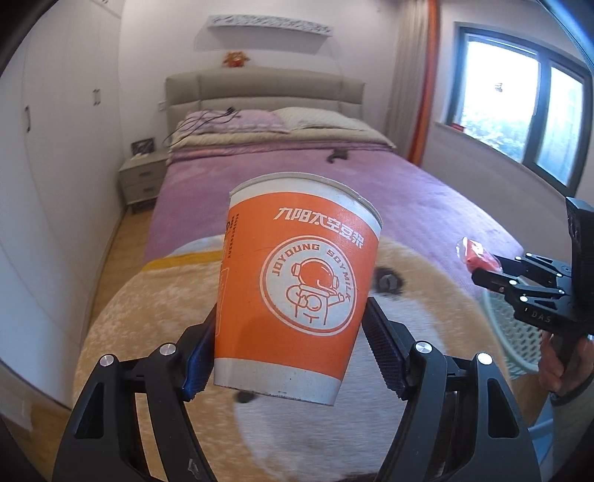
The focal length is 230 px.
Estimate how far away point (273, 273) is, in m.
0.080
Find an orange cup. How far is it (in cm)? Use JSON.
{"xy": [302, 236], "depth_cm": 8.5}
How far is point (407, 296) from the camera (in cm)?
29.2
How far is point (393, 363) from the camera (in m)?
0.071
